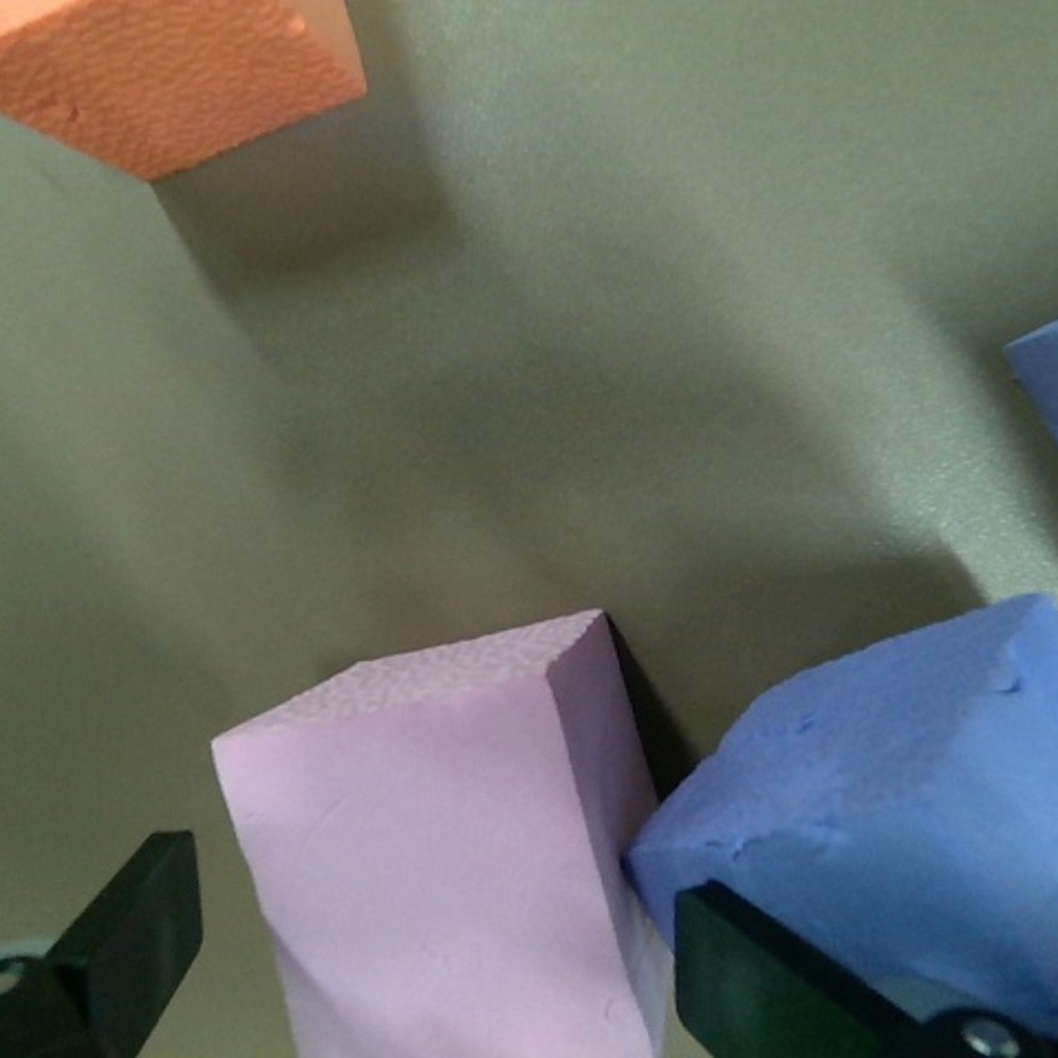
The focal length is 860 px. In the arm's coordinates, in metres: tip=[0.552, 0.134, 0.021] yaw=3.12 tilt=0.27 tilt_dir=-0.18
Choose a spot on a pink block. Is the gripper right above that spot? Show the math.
Pink block: pixel (459, 860)
Spot straight below the gripper: (451, 842)
Gap right in the image ≈ 0.013 m
Gap up in the image ≈ 0.012 m, ignoring height (the point only appears below the landing spot because of the viewpoint)
Image right, in the arm's axes = (cos(yaw), sin(yaw)) = (cos(3.12), sin(3.12)) = (-1.000, 0.022)
Image up, in the arm's axes = (-sin(yaw), cos(yaw)) = (-0.022, -1.000)
Move = gap right × image right + gap up × image up = 0.013 × (-1.000, 0.022) + 0.012 × (-0.022, -1.000) = (-0.013, -0.012) m
Target = tip + move = (0.552, 0.134) + (-0.013, -0.012) = (0.539, 0.122) m
Length of the move = √((-0.013)² + (-0.012)²) = 0.018 m
Lined up (within 0.02 m)? 0.018 < 0.02, so yes
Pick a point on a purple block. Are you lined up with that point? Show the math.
Purple block: pixel (900, 794)
Spot straight below the gripper: (451, 842)
Gap right in the image ≈ 0.072 m
Gap up in the image ≈ 0.032 m
Image right, in the arm's axes = (cos(yaw), sin(yaw)) = (cos(3.12), sin(3.12)) = (-1.000, 0.022)
Image up, in the arm's axes = (-sin(yaw), cos(yaw)) = (-0.022, -1.000)
Move = gap right × image right + gap up × image up = 0.072 × (-1.000, 0.022) + 0.032 × (-0.022, -1.000) = (-0.073, -0.030) m
Target = tip + move = (0.552, 0.134) + (-0.073, -0.030) = (0.479, 0.104) m
Length of the move = √((-0.073)² + (-0.030)²) = 0.079 m
Lined up (within 0.02 m)? 0.079 ≥ 0.02, so no
